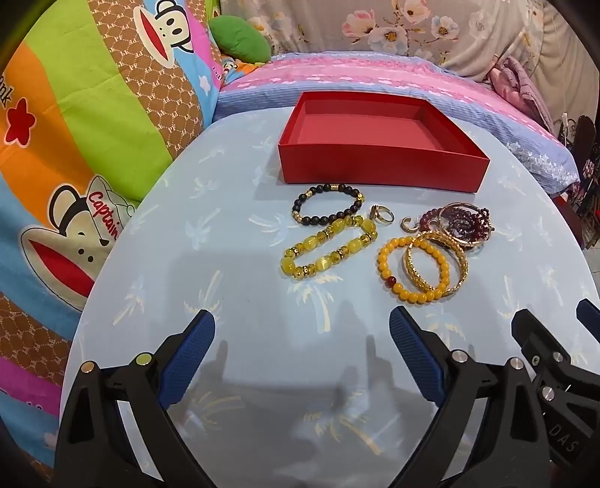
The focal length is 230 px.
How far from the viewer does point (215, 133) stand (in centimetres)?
39.2

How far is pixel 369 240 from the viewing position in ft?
0.621

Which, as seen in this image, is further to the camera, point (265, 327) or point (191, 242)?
point (191, 242)

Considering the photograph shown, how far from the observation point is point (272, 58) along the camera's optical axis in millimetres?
888

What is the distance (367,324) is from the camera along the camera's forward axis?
149 mm

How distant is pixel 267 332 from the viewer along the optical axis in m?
0.152

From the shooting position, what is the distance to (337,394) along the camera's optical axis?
0.395 feet

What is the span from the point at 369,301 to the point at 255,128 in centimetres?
36.4

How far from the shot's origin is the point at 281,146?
21.6cm

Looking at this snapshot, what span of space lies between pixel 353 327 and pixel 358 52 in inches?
51.88

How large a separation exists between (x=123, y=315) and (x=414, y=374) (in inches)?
9.17

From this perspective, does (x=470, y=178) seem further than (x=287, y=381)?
Yes

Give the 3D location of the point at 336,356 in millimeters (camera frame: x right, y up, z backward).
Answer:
(24, -73, -137)

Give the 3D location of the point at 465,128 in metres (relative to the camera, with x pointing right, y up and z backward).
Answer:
(0.359, 0.250, -0.357)

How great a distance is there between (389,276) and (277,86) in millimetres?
524

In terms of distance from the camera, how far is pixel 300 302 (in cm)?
16.5

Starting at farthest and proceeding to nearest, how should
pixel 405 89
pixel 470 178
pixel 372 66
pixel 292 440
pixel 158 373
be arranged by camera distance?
pixel 372 66, pixel 405 89, pixel 470 178, pixel 292 440, pixel 158 373

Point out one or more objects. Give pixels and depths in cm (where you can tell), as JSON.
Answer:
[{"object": "red box", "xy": [379, 165], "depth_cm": 21.9}, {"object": "orange bead bracelet", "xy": [413, 268]}, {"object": "round table", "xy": [158, 233], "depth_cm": 22.7}, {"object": "yellow glassy bead bracelet", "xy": [330, 246]}, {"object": "gold bangle", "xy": [437, 263]}, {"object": "gold ring", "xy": [381, 216]}]
